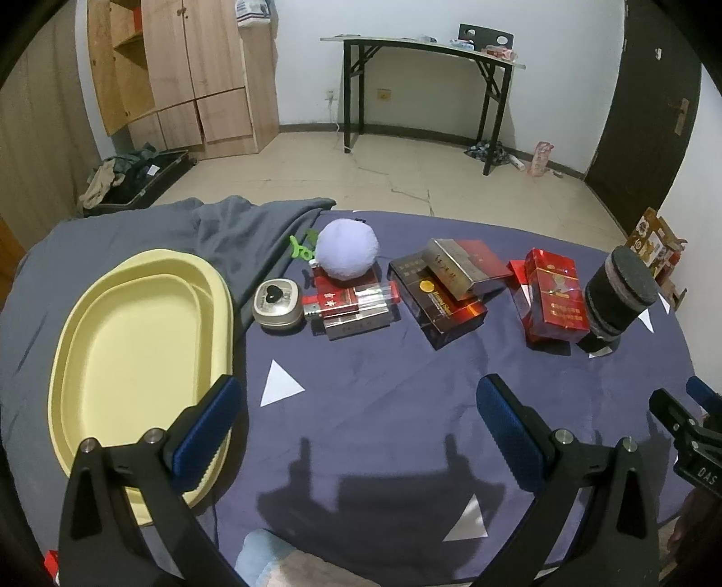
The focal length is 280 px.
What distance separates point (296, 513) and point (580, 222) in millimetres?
1893

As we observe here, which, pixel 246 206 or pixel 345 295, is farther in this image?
pixel 246 206

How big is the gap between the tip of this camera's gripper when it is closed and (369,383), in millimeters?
96

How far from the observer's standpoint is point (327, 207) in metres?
0.353

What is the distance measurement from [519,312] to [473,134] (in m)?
1.970

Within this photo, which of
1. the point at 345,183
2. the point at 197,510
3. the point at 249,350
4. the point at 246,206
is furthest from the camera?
the point at 345,183

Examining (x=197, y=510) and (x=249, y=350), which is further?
(x=249, y=350)

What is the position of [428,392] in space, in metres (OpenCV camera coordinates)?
(0.057, 0.074, 0.215)

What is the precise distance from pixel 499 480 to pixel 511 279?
7.69 inches

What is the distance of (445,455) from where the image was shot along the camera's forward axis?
185mm

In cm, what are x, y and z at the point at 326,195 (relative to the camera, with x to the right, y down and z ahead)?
(-14.8, -48.4, 118.1)

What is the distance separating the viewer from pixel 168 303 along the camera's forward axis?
0.251m

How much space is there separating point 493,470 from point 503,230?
293 mm

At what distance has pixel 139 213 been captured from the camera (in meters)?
0.352

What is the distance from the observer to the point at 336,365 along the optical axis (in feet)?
0.753

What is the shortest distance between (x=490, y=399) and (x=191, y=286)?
10.41 inches

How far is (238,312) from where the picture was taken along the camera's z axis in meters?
0.248

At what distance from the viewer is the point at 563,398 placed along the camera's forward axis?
0.199 metres

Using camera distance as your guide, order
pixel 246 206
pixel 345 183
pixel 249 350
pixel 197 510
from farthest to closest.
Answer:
pixel 345 183
pixel 246 206
pixel 249 350
pixel 197 510

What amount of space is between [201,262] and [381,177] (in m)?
1.235

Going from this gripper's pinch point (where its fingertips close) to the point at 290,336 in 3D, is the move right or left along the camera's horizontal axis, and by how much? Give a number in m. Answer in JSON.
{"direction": "left", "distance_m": 0.062}

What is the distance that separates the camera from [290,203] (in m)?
0.334

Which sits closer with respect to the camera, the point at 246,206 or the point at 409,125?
the point at 246,206

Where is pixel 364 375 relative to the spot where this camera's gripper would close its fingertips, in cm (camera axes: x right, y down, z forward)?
(0.5, 2.5, 9.4)

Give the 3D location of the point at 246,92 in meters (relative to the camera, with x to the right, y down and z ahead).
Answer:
(-0.653, -1.206, 1.151)

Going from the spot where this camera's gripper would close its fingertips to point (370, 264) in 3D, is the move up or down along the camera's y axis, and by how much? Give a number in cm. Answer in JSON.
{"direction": "up", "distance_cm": 6.7}

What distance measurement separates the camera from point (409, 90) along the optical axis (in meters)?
1.457
